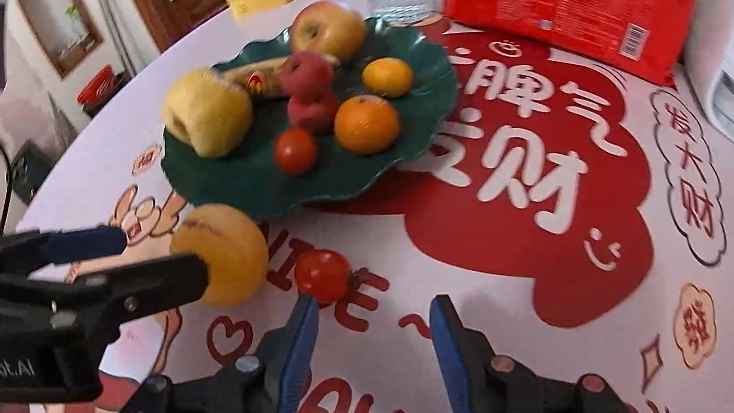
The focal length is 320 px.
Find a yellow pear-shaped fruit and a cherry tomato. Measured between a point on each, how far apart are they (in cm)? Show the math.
Yellow pear-shaped fruit: pixel (208, 111), depth ≈ 17.9 cm
Cherry tomato: pixel (321, 271), depth ≈ 14.6 cm
Gap in the image plane ≈ 12.6 cm
Depth gap = 17.9 - 14.6 = 3.3 cm
Total distance = √(gap in the image plane² + depth gap²) = √(12.6² + 3.3²) = 13.0 cm
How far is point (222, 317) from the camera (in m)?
0.161
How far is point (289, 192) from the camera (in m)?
0.186
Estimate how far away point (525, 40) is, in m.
0.278
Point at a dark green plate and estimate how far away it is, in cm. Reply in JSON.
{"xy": [246, 179], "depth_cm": 20.4}
